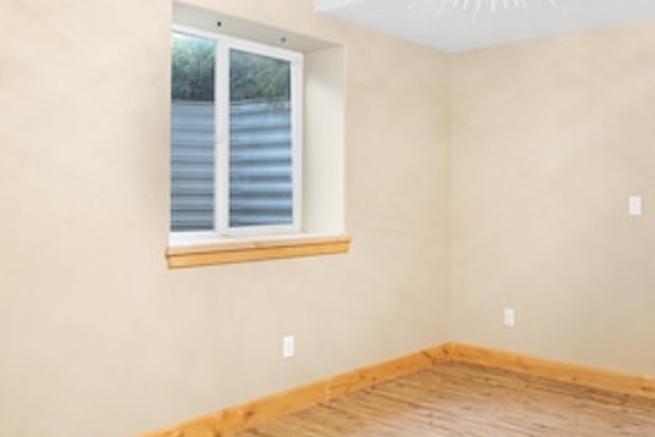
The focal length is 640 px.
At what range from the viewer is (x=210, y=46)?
11.9 ft

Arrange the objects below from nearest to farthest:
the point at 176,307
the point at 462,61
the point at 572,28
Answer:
1. the point at 176,307
2. the point at 572,28
3. the point at 462,61

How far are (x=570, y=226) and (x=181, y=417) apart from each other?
256cm

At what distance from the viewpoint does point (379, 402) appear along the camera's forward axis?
372 centimetres

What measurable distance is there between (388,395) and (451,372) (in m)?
0.63

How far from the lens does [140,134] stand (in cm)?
303

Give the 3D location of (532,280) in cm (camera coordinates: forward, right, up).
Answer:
(415, 140, -42)

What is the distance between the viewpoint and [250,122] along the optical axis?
3.84 meters

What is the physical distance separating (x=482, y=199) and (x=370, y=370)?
1.44 m

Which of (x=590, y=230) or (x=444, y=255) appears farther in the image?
(x=444, y=255)

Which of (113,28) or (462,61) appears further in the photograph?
(462,61)

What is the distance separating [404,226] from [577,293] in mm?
1226

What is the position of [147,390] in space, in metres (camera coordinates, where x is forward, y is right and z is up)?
(3.03, -0.79, -0.78)

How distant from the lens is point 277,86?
3.99m

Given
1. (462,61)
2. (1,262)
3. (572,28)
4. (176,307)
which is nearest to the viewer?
(1,262)

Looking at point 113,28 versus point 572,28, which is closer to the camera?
point 113,28

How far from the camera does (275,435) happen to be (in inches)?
128

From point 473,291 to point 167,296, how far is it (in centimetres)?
225

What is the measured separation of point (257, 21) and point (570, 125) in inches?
80.2

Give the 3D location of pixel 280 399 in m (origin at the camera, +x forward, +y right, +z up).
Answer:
(3.54, -0.23, -0.99)

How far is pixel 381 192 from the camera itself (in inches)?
163

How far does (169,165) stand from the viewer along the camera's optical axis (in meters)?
3.17

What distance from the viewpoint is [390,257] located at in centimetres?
420
